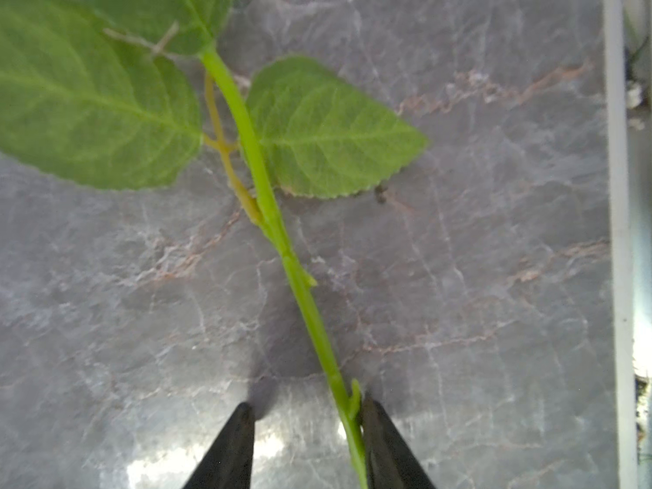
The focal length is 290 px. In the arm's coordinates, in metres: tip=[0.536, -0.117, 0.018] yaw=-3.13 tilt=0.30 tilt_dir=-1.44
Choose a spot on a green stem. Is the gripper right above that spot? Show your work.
Green stem: pixel (273, 220)
Where the gripper would land: (304, 410)
Error right in the image ≈ -0.009 m
Error up in the image ≈ 0.060 m
Image right, in the arm's axes = (cos(yaw), sin(yaw)) = (cos(-3.13), sin(-3.13)) = (-1.000, -0.012)
Image up, in the arm's axes = (-sin(yaw), cos(yaw)) = (0.012, -1.000)
Move = error right × image right + error up × image up = -0.009 × (-1.000, -0.012) + 0.060 × (0.012, -1.000) = (0.010, -0.060) m
Target = tip + move = (0.536, -0.117) + (0.010, -0.060) = (0.546, -0.177) m
Length of the move = √(0.010² + (-0.060)²) = 0.061 m
Lined up (within 0.02 m)? 0.061 ≥ 0.02, so no
